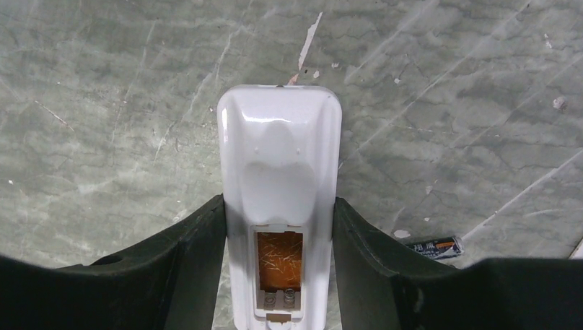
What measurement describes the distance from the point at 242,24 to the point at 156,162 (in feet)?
0.265

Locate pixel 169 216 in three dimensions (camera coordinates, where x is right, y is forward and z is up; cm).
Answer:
(-6.7, 17.2, -2.8)

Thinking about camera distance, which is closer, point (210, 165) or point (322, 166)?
point (322, 166)

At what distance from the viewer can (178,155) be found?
0.519 feet

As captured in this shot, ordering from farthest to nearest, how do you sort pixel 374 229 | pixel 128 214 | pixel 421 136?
pixel 128 214
pixel 421 136
pixel 374 229

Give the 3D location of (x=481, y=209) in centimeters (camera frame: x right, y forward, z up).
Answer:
(9.9, 16.2, -2.3)

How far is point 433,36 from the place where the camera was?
0.133 m

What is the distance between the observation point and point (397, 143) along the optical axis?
0.495 ft

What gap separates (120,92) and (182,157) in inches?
1.63

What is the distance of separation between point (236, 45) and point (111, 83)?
6.3 cm

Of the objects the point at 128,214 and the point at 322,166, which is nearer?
the point at 322,166

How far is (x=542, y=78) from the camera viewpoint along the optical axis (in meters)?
0.137

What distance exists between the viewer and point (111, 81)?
0.479 feet

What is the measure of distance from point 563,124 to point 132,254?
7.26 inches

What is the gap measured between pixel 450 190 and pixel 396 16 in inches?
3.48

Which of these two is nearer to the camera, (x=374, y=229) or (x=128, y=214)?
(x=374, y=229)

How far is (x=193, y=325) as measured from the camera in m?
0.096

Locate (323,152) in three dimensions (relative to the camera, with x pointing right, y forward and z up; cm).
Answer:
(1.3, 12.3, 0.5)

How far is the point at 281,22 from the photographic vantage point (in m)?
0.133

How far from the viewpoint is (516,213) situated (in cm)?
16.2

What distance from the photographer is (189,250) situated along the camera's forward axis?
0.091 meters

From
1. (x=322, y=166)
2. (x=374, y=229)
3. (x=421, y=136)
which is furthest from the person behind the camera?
(x=421, y=136)

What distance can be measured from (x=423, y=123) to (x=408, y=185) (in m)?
0.032
